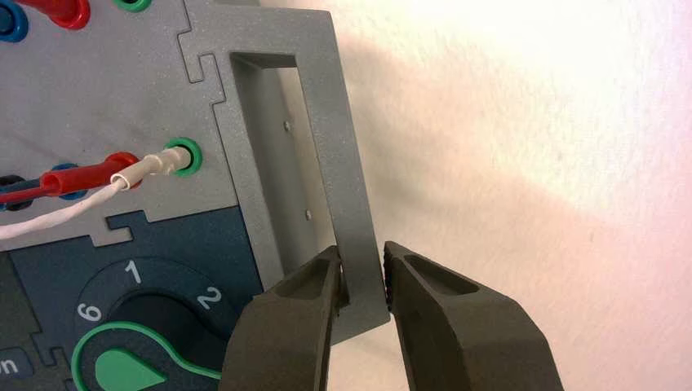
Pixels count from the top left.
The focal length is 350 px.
Seen from the camera, point (420,243) lies at a depth of 0.22 meters.
Seen from the camera, point (687,160) lies at a depth of 0.20 meters.
Seen from the camera, point (658,144) lies at a depth of 0.20 meters.
Seen from the camera, point (85,80) lies at a depth of 0.12 meters.
Seen from the camera, point (556,241) lies at a depth of 0.21 meters.
Seen from the camera, point (166,331) lies at a depth of 0.12 meters.
Taking depth into account, point (166,331) and point (687,160) are 0.28 meters apart.
The distance from the camera to point (44,91) is 0.12 meters.
